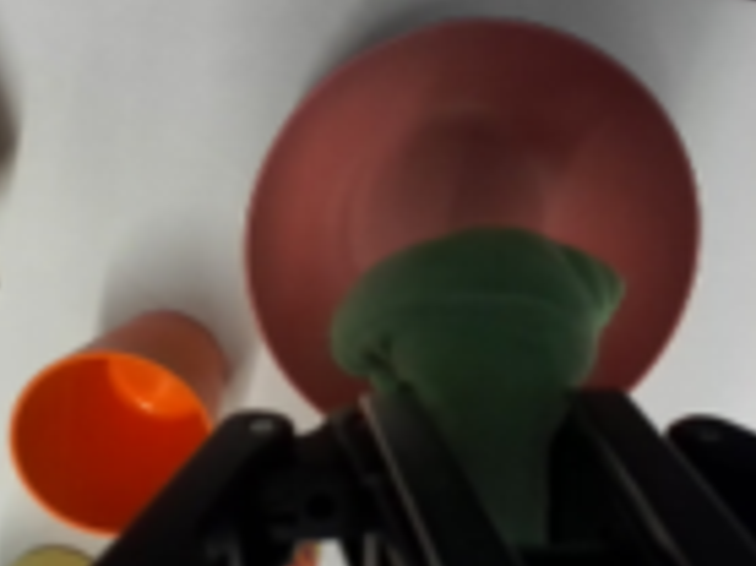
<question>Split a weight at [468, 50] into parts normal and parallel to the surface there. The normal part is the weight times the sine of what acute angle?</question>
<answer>roughly 22°</answer>
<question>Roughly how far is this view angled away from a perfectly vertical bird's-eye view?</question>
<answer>roughly 15°</answer>
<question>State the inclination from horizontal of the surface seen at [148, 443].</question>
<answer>roughly 77°</answer>
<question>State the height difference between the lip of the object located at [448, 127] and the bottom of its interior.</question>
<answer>roughly 0.057 m</answer>
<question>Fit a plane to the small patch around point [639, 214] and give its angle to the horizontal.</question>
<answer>roughly 67°</answer>
